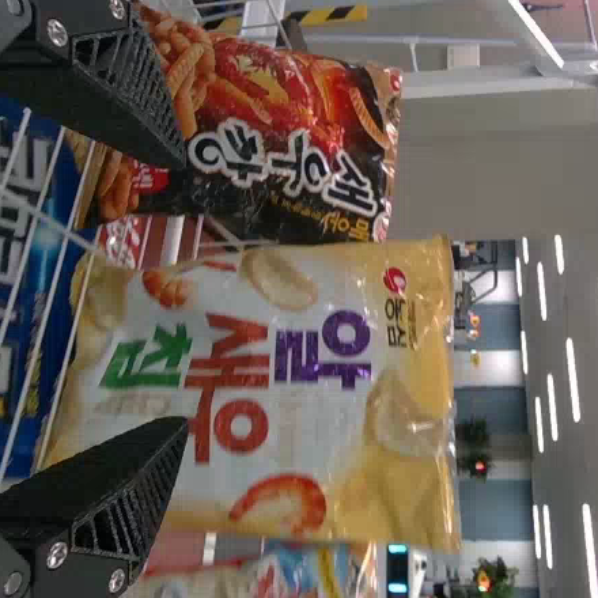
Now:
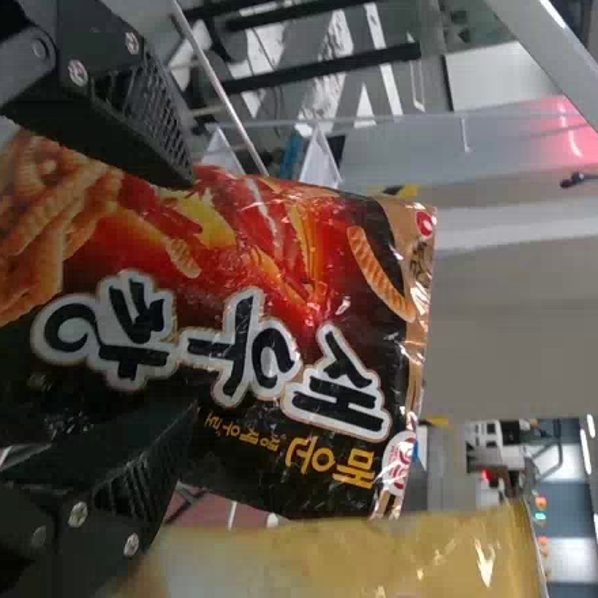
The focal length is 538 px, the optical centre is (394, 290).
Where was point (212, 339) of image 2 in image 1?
[284, 158]
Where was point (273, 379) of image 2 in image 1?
[317, 181]
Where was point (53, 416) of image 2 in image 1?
[210, 198]
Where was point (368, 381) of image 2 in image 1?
[365, 183]
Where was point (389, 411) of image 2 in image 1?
[376, 200]
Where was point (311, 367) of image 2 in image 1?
[335, 175]
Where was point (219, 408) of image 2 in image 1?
[288, 196]
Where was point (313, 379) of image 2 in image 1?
[336, 182]
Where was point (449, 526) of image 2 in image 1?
[412, 245]
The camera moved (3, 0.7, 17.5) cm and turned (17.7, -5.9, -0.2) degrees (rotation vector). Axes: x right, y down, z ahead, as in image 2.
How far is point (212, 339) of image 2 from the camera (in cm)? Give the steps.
Match in image 1: (284, 158)
Lens distortion: small
Without the rotation = (284, 158) rotated by (-17.7, 5.9, 0.2) degrees = (343, 327)
Disparity in x = 343 - 212 = 131 px
Pixels from centre = 343 - 394 = -51 px
Depth = (focal length * move right - pixels from centre * move ahead) / disparity = (538 * 3 - (-51) * 17.5) / 131 = (1614 - (-892.5)) / 131 = 2506.5 / 131 = 19.1 cm
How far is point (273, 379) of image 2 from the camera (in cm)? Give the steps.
Match in image 1: (317, 181)
Lens distortion: small
Without the rotation = (317, 181) rotated by (-17.7, 5.9, 0.2) degrees = (374, 349)
Disparity in x = 374 - 273 = 101 px
Pixels from centre = 374 - 394 = -20 px
Depth = (focal length * move right - pixels from centre * move ahead) / disparity = (538 * 3 - (-20) * 17.5) / 101 = (1614 - (-350)) / 101 = 1964 / 101 = 19.4 cm
